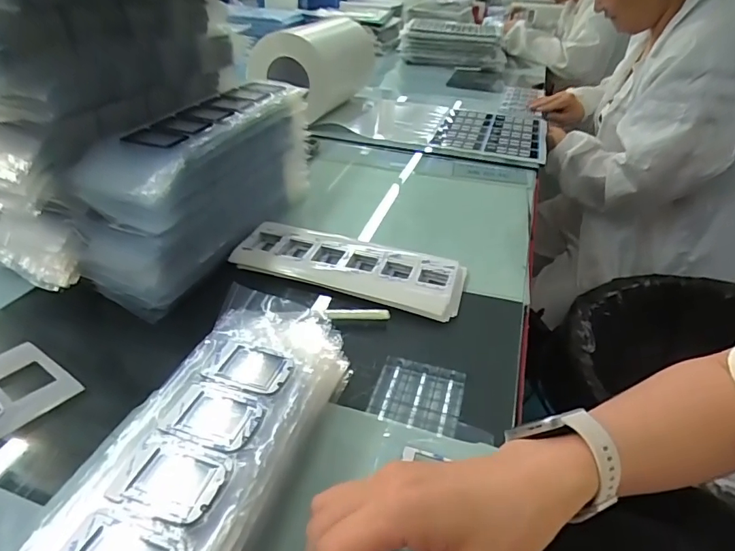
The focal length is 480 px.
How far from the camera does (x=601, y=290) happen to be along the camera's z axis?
2.813 ft

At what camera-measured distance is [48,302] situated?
0.468 meters

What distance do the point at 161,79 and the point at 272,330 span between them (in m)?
0.339

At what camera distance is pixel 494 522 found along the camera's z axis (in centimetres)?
21.5

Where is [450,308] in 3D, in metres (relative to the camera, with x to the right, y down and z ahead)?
(0.080, 0.031, 0.455)

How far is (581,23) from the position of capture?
201.7 cm

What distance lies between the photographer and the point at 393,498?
0.718 ft

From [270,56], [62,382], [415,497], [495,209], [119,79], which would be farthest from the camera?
[270,56]

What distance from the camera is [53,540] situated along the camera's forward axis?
215 millimetres

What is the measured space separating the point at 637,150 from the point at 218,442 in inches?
34.86

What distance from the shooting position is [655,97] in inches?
34.20

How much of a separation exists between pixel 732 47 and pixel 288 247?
0.854 metres

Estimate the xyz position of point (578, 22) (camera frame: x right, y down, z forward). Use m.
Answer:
(0.906, -1.085, 2.045)

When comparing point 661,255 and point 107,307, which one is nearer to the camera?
point 107,307

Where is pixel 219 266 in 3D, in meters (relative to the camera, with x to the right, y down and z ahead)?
(-0.155, -0.009, 0.499)

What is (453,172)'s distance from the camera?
29.58 inches

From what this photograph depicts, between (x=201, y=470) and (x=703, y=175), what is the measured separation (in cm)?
96.1

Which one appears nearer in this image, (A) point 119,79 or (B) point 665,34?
(A) point 119,79

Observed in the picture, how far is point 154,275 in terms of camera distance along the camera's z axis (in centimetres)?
42.1

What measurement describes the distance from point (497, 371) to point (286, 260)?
30.7cm

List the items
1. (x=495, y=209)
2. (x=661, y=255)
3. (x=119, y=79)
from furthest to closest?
(x=661, y=255) > (x=495, y=209) > (x=119, y=79)

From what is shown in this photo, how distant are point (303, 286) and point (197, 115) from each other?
0.672 feet

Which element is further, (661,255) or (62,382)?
(661,255)
